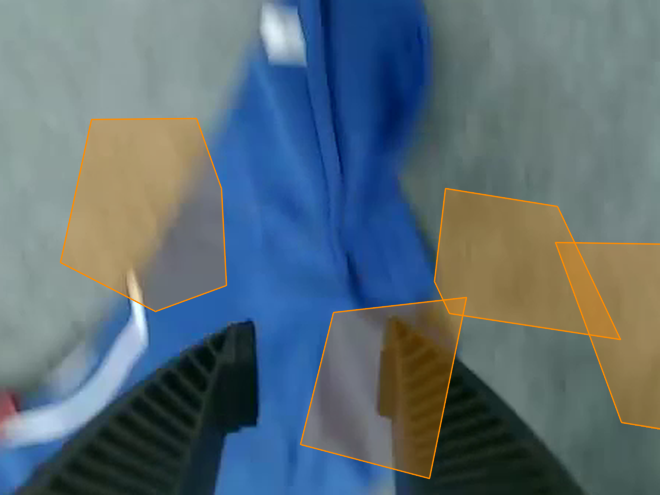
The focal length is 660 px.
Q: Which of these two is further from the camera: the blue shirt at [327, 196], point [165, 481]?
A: The blue shirt at [327, 196]
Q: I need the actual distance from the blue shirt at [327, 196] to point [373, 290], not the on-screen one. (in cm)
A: Approximately 4.6 cm
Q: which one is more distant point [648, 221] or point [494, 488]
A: Point [648, 221]
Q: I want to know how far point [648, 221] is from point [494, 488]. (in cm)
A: Approximately 21.6 cm
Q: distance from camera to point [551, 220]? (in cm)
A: Approximately 27.8 cm
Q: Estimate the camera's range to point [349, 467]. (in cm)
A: Approximately 29.3 cm
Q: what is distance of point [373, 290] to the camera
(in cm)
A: Approximately 28.8 cm
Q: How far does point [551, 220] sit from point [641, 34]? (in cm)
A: Approximately 8.2 cm
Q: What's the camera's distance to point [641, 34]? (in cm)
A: Approximately 27.2 cm
